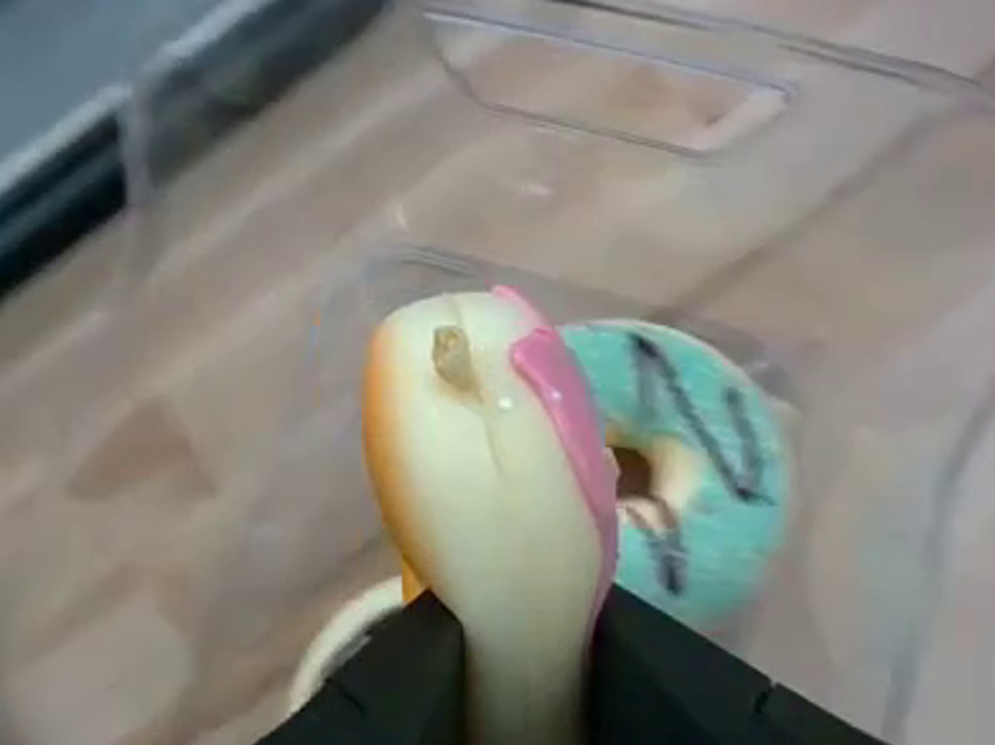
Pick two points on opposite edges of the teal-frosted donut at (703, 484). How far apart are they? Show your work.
True size ≈ 7.3 cm
Edge pixels: (665, 325), (728, 616)
Size in the image = √((728 - 665)² + (616 - 325)²) = 298 px
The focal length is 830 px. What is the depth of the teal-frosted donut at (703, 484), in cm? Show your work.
Distance from the camera = focal length × true size / size in the image = 830 × 7.3 / 298 = 20.3 cm
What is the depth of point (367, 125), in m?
0.262
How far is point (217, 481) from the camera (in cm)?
25.0
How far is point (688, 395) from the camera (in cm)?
20.3
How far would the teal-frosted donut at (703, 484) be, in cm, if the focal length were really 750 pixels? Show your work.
Distance from the camera = focal length × true size / size in the image = 750 × 7.3 / 298 = 18.4 cm
